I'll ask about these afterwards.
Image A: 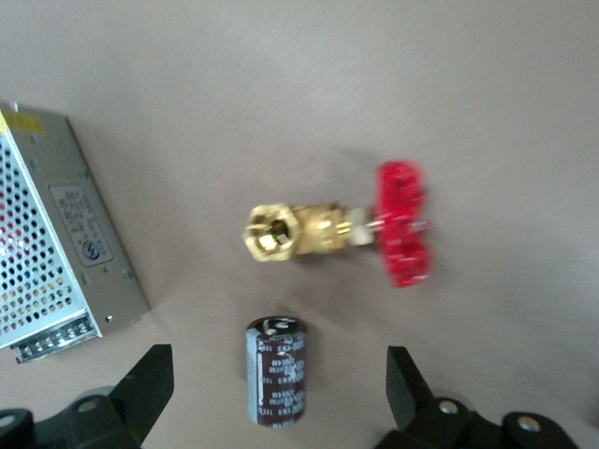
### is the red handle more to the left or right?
Right

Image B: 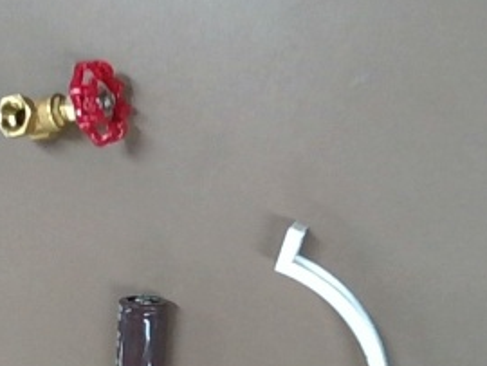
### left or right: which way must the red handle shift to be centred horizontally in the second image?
Right

